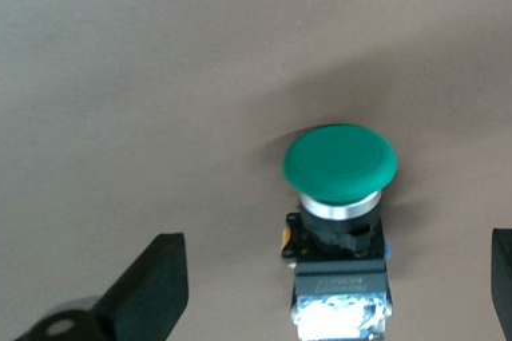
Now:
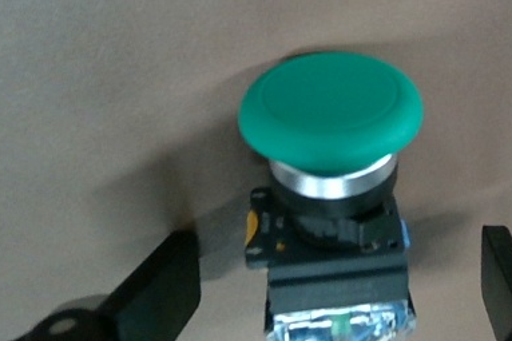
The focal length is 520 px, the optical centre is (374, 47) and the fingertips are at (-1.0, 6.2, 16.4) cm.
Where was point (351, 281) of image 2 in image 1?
[348, 276]
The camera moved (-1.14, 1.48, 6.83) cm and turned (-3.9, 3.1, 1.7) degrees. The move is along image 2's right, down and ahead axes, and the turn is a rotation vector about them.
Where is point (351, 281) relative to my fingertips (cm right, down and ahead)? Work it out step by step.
In image 1: (348, 276)
Lens distortion: small
Without the rotation = (348, 276) rotated by (3.9, -3.1, -1.7) degrees = (327, 237)
Shift in y = 237 − 281 = -44 px
Pixels from centre = 237 − 47 = 190 px
Depth = (focal length × move down − pixels from centre × move ahead) ÷ shift = (520 × 1.48 − 190 × 6.83) ÷ (-44) = (769.6 − 1297.7) ÷ (-44) = -528.1 ÷ (-44) = 12.0 cm
Right of the camera = (x − centre x) × depth ÷ focal length = (351 − 374) × 12.0 ÷ 520 = -0.5 cm
Down from the camera = (y − centre y) × depth ÷ focal length = (281 − 47) × 12.0 ÷ 520 = 5.4 cm
Offset = (right, down, depth) − fingertips = (-0.5, 5.4, 12.0) − (-1.0, 6.2, 16.4) = (0.5, -0.8, -4.4) cm
Between the fingers? maybe
